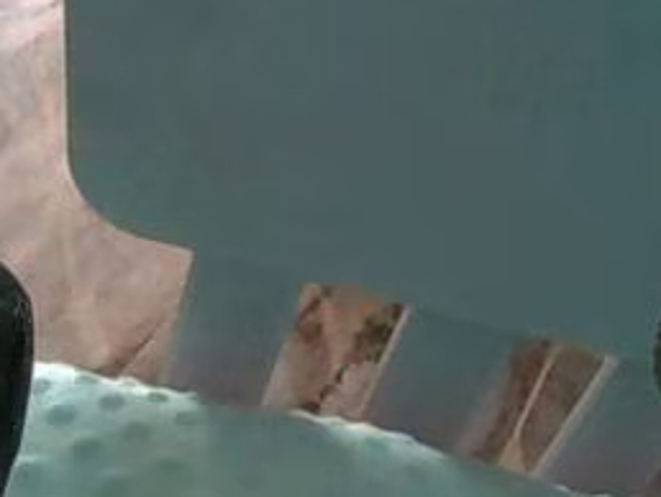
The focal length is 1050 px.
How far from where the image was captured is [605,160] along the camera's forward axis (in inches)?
14.47

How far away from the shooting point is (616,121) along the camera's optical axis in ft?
1.173

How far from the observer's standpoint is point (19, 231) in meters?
0.942

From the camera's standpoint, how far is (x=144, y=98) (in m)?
0.359

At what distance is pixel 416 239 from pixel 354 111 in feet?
0.198

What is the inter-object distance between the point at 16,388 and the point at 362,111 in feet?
0.893

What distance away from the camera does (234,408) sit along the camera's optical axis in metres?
0.391

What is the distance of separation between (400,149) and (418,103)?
19 millimetres

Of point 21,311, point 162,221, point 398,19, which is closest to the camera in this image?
point 21,311

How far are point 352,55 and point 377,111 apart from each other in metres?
0.023

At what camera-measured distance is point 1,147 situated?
994 mm

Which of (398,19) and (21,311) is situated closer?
(21,311)

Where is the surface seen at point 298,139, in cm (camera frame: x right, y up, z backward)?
(-1.1, 3.8, -36.8)

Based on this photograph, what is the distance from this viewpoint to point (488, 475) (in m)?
0.394

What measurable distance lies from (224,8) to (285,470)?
0.522 feet

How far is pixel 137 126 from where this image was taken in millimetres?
366

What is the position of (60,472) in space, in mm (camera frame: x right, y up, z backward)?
(-89, -74, -346)

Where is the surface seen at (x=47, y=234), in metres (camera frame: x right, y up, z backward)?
(-0.257, 0.013, -0.949)

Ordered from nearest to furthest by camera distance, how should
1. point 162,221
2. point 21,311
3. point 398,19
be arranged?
point 21,311, point 398,19, point 162,221

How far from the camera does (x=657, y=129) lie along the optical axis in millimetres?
358

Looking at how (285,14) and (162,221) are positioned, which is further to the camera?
(162,221)

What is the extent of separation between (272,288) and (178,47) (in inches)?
4.45
